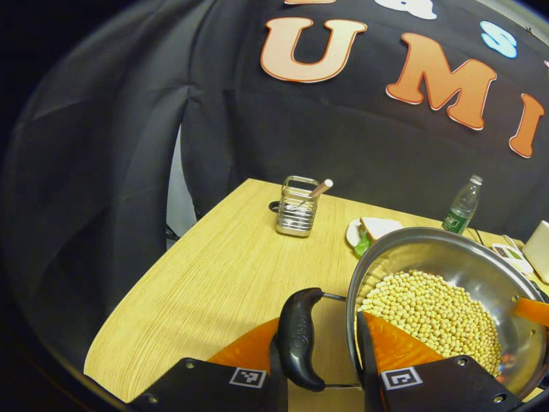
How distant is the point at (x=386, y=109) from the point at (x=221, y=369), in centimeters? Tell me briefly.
The 3D distance between the point at (x=221, y=369) and the point at (x=386, y=109) comes to 72.1 cm.

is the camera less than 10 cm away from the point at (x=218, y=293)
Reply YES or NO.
NO

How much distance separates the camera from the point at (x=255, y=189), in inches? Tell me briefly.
From the viewpoint of this photo, the point at (x=255, y=189) is 24.2 in away.

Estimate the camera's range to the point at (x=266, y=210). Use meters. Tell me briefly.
The range from the camera to the point at (x=266, y=210) is 0.513 m.

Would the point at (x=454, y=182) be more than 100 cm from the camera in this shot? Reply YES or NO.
NO

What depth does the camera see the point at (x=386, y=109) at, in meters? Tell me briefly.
The point at (x=386, y=109) has a depth from the camera of 0.541 m.

